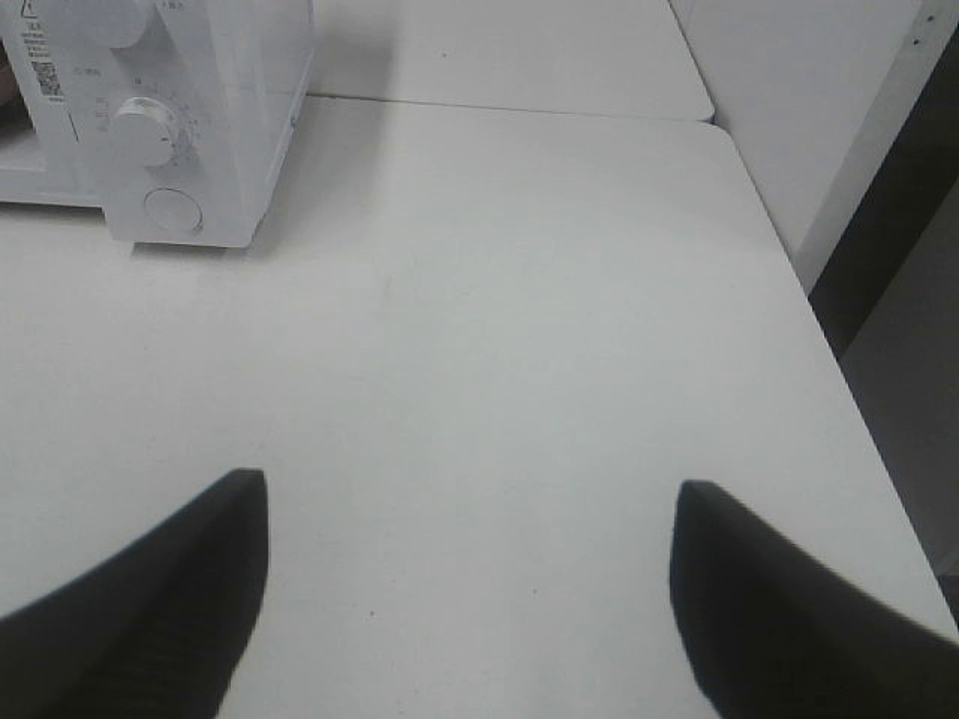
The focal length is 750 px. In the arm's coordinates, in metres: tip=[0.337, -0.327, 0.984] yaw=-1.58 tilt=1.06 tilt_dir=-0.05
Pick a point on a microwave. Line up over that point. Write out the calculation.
Microwave: at (147, 111)
Where the gripper would land: below the picture
Offset right in the picture ≈ -0.172 m
Offset up in the picture ≈ 0.324 m
Picture right, in the arm's axes = (cos(yaw), sin(yaw)) = (cos(-1.58), sin(-1.58)) = (-0.009, -1.000)
Picture up, in the arm's axes = (-sin(yaw), cos(yaw)) = (1.000, -0.009)
Move = offset right × picture right + offset up × picture up = -0.172 × (-0.009, -1.000) + 0.324 × (1.000, -0.009) = (0.326, 0.169) m
Goal = tip + move = (0.337, -0.327) + (0.326, 0.169) = (0.663, -0.158) m
Length of the move = √(0.326² + 0.169²) = 0.367 m
Lined up to begin with (within 0.02 m)? 0.367 ≥ 0.02, so no
